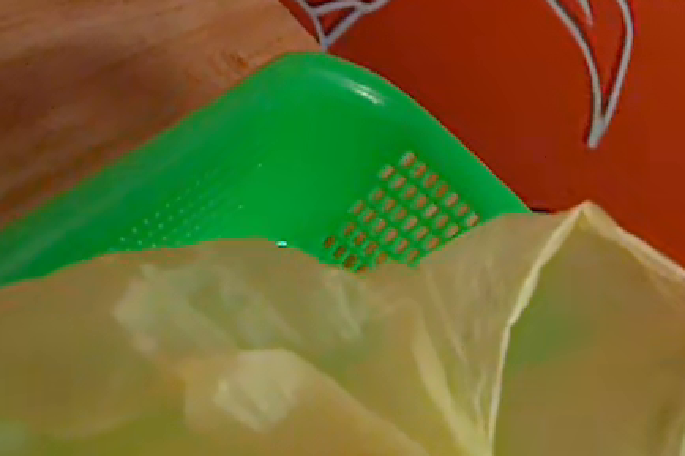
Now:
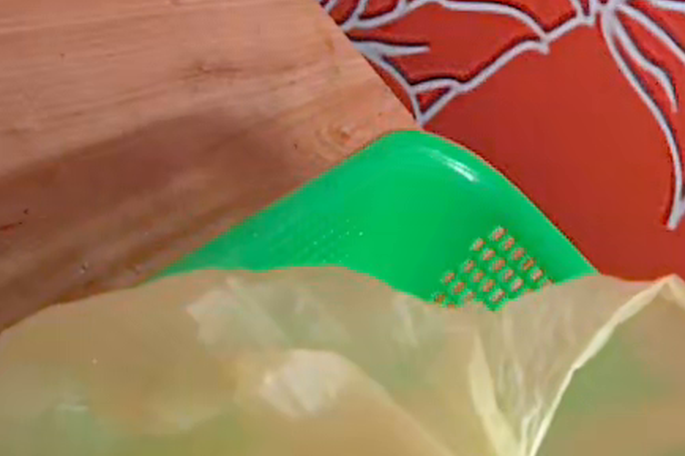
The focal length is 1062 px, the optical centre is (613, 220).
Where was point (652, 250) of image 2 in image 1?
[571, 171]
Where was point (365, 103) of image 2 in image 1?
[261, 26]
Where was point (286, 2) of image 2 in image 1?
out of view
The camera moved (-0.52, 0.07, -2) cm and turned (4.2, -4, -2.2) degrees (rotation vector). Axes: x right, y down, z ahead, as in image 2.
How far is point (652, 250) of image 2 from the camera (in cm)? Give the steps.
Match in image 1: (571, 171)
Lens distortion: small
Corrected for the turn = (571, 171) rotated by (-4.2, 4, 2.2) degrees = (646, 249)
Shift in x = 646 - 652 = -6 px, too small to triangulate
Estimated depth ≈ 77.5 cm
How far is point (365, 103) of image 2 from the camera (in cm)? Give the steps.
Match in image 1: (261, 26)
Lens distortion: small, but non-square pixels can throw off triangulation
Estimated depth ≈ 71.2 cm
